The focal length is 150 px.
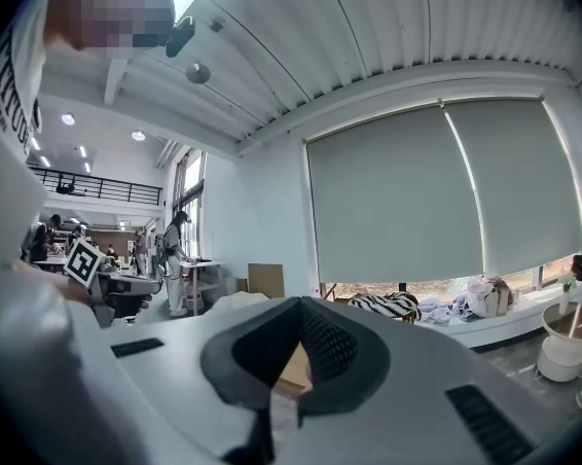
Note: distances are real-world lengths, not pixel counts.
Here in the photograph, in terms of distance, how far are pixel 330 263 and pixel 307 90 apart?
201.7 cm

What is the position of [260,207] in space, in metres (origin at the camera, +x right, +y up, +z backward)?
(-0.411, 0.336, -2.052)

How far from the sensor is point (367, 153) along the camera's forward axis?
1.430 metres

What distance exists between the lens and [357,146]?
58.69 inches

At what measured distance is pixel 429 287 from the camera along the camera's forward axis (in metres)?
1.577

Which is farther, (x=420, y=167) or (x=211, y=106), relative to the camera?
(x=211, y=106)

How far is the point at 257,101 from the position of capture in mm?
1470

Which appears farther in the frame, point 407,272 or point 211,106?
point 211,106

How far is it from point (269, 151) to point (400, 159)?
64.66 inches

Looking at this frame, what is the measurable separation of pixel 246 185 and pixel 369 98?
1.996 metres

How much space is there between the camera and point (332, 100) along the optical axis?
4.391 feet

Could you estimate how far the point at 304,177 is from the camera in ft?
5.857

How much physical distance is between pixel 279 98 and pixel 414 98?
151.0 centimetres

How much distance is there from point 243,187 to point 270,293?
1578mm

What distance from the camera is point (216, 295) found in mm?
2285

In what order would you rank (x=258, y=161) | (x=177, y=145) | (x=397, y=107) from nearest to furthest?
(x=397, y=107) → (x=258, y=161) → (x=177, y=145)

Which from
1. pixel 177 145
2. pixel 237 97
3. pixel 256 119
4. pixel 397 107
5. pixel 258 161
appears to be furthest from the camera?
pixel 177 145

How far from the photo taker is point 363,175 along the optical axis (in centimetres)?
147.1

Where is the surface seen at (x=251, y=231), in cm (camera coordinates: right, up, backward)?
(-55.5, 0.4, -214.8)

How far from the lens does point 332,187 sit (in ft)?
5.516

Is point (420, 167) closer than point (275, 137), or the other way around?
point (420, 167)

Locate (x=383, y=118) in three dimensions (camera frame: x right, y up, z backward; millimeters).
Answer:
(1014, 1267, -1292)

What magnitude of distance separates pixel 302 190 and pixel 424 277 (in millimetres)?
1547
